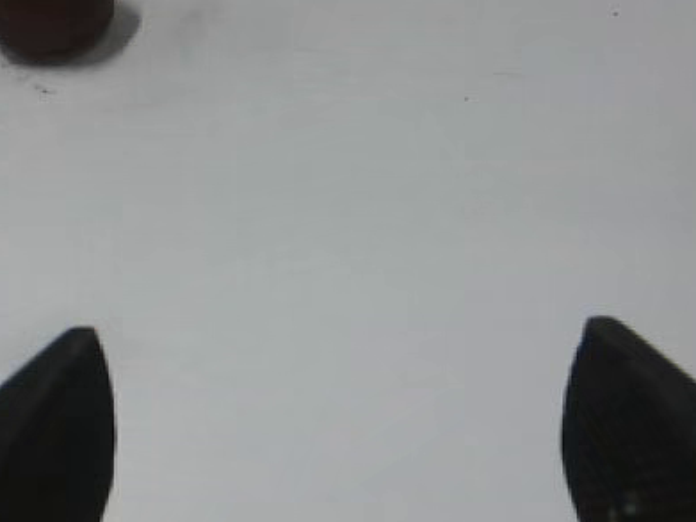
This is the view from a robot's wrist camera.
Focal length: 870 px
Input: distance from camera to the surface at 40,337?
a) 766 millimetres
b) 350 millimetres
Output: b) 350 millimetres
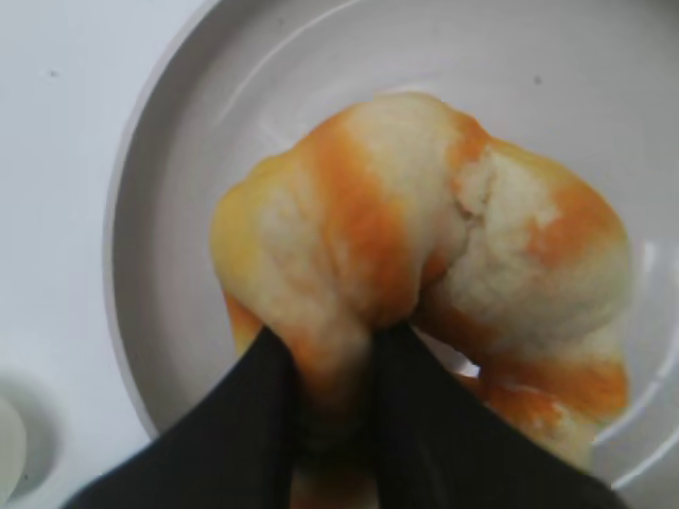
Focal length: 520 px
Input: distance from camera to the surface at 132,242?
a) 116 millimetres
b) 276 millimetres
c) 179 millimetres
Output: c) 179 millimetres
